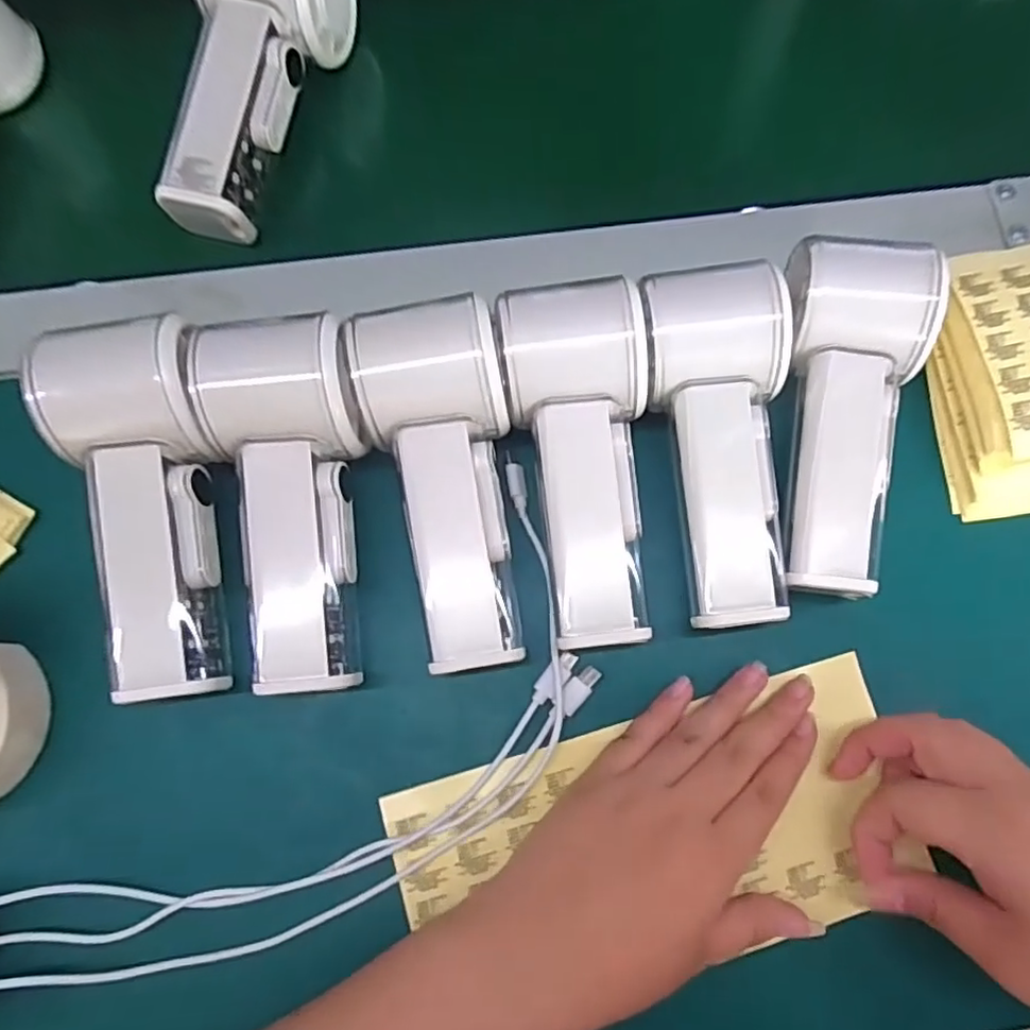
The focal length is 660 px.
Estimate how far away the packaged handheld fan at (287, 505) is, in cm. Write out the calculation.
Opposite edges: (256, 320), (335, 690)
Actual size ~ 15.4 cm
Apparent size = sqrt((335 - 256)**2 + (690 - 320)**2) = 378 px
Distance = focal length * actual size / apparent size = 660 * 15.4 / 378 = 26.9 cm
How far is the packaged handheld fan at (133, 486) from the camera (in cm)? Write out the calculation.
Opposite edges: (94, 326), (179, 696)
Actual size ~ 15.4 cm
Apparent size = sqrt((179 - 94)**2 + (696 - 326)**2) = 380 px
Distance = focal length * actual size / apparent size = 660 * 15.4 / 380 = 26.7 cm
